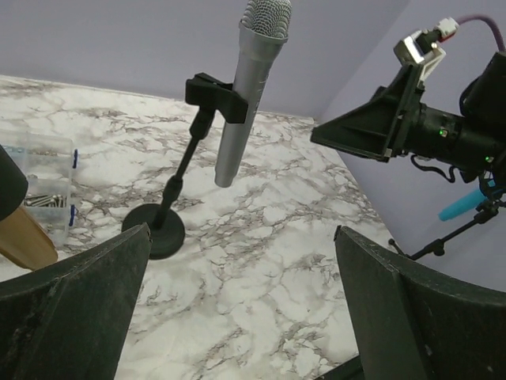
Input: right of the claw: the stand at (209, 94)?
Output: no
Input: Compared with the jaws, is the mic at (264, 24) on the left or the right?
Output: right
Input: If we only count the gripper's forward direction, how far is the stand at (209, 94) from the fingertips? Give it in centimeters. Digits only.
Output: 22.8
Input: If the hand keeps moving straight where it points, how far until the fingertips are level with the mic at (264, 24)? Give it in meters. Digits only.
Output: 0.216
